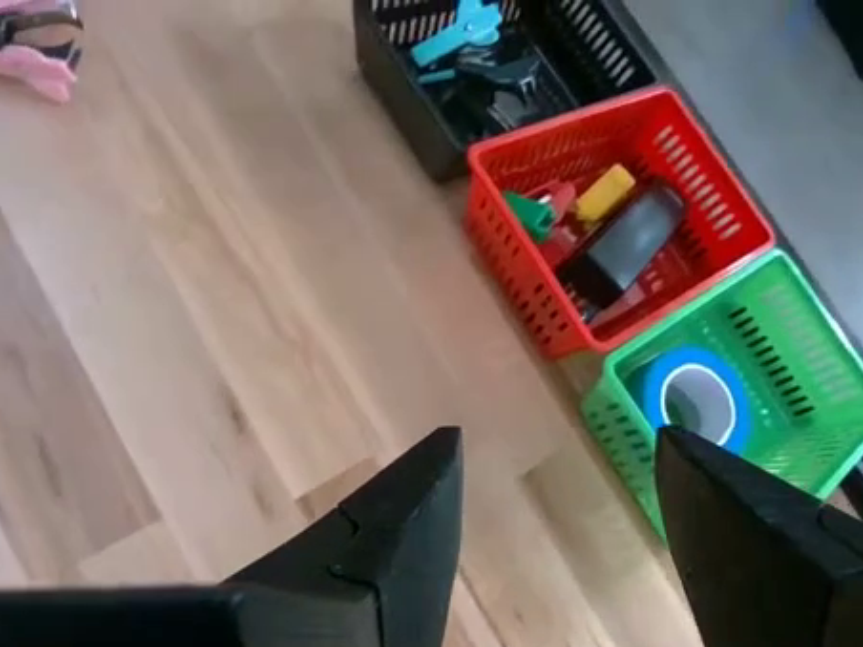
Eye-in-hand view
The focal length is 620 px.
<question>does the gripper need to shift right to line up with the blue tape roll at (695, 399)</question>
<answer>Yes.</answer>
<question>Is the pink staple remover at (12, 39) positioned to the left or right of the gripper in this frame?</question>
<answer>Left.</answer>
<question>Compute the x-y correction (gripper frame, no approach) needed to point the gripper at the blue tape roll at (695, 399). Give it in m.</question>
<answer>Right 0.077 m, then down 0.072 m.</answer>
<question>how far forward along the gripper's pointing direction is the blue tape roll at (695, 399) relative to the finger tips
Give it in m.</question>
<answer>0.169 m.</answer>
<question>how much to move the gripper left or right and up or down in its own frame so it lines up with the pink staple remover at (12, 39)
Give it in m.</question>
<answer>Left 0.229 m, then up 0.086 m.</answer>
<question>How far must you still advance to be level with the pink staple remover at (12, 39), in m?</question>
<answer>0.204 m.</answer>
